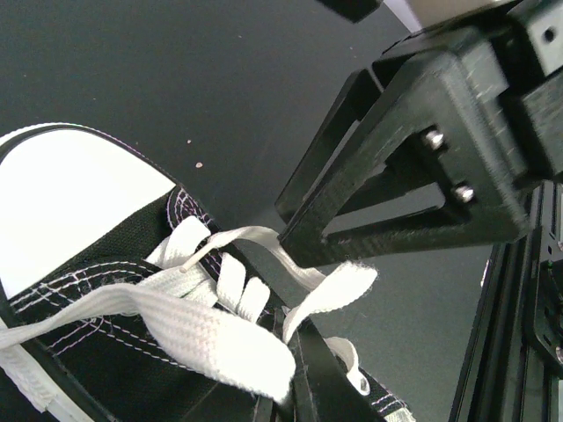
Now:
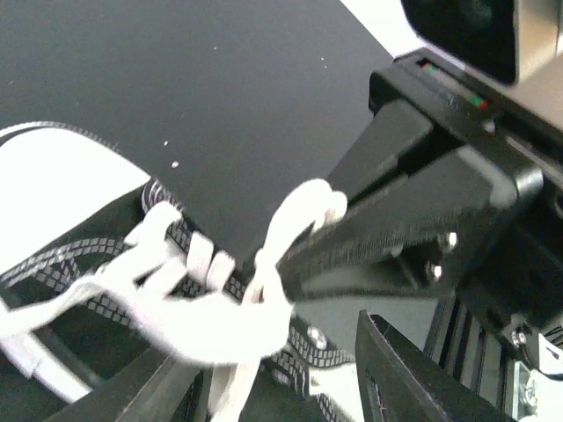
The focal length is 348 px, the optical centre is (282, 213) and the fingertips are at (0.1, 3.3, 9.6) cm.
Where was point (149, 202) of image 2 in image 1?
[174, 214]
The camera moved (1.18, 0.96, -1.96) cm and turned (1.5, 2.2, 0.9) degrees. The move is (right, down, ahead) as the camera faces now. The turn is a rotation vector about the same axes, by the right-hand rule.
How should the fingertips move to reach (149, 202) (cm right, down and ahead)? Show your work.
Match in image 1: (174, 214)
Lens distortion: small
Without the rotation = (174, 214) rotated by (-1.5, -2.2, -0.9) degrees = (159, 225)
Disparity in y = 225 - 202 = 23 px
Pixels from centre = 225 - 213 = 12 px
Depth = (focal length * move down - pixels from centre * move ahead) / disparity = (348 * 0.96 - 12 * (-1.96)) / 23 = (334.08 - (-23.52)) / 23 = 357.6 / 23 = 15.5 cm
Right of the camera = (x - centre x) * depth / focal length = (149 - 282) * 15.5 / 348 = -5.9 cm
Down from the camera = (y - centre y) * depth / focal length = (202 - 213) * 15.5 / 348 = -0.5 cm
From the fingertips = (right, down, depth) - fingertips = (-5.9, -0.5, 15.5) - (0.1, 3.3, 9.6) = (-6.0, -3.8, 5.9) cm
Between the fingers? no
